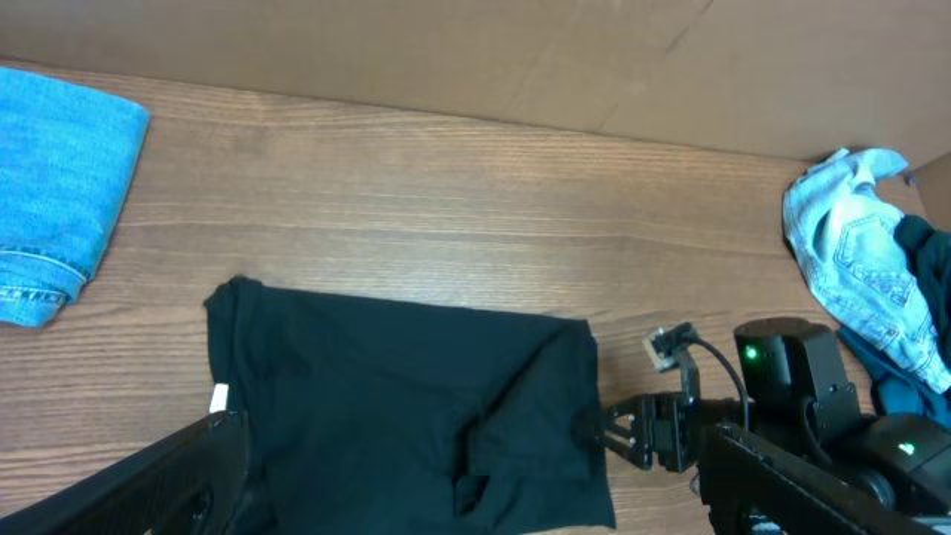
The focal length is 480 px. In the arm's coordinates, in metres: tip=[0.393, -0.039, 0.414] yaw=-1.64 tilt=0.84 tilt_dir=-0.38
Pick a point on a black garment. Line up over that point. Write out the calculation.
Black garment: at (418, 403)
Spot straight below the gripper: (337, 432)
Offset right in the picture: about 0.077 m
Offset up in the picture: about 0.029 m
Picture right, in the arm's axes = (cos(yaw), sin(yaw)) = (cos(-1.64), sin(-1.64)) = (-0.069, -0.998)
Picture up, in the arm's axes = (-sin(yaw), cos(yaw)) = (0.998, -0.069)
Move = offset right * picture right + offset up * picture up = 0.077 * (-0.069, -0.998) + 0.029 * (0.998, -0.069) = (0.024, -0.079) m
New position = tip + move = (0.393, -0.039) + (0.024, -0.079) = (0.417, -0.118) m
Length of the move = sqrt(0.024^2 + (-0.079)^2) = 0.083 m
Lined up to begin with (within 0.02 m)? 0.083 >= 0.02, so no
